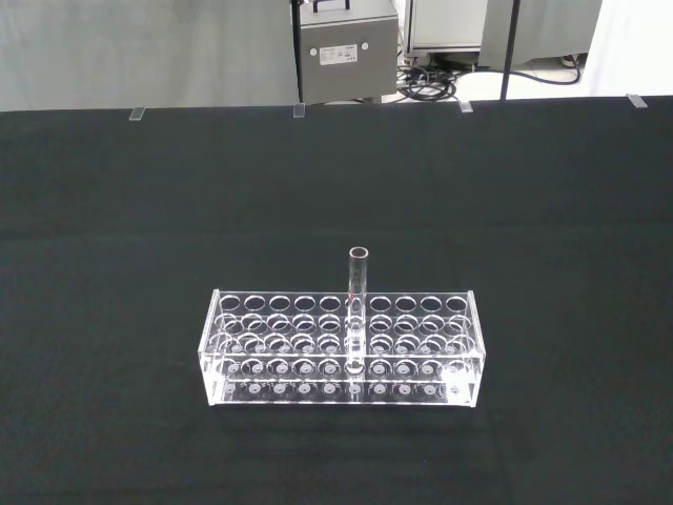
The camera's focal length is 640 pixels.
- Next: the spot at <24, 356> or the spot at <440, 456>, which is closer to the camera?
1) the spot at <440, 456>
2) the spot at <24, 356>
- 1) the spot at <440, 456>
- The spot at <191, 16> — depth?
1) 1761 millimetres
2) 6274 millimetres
3) 3324 millimetres
4) 11841 millimetres
- 1) 1761 millimetres
- nearer the camera? the spot at <634, 347> or the spot at <545, 183>
1) the spot at <634, 347>
2) the spot at <545, 183>
- 1) the spot at <634, 347>
- What distance is the spot at <145, 196> from the camera at?
1) 1834 millimetres
2) 3887 millimetres
3) 865 millimetres
- 3) 865 millimetres
- Quick one: depth of the spot at <380, 81>?
1) 2217 millimetres
2) 780 millimetres
3) 463 millimetres
4) 1315 millimetres
- 1) 2217 millimetres
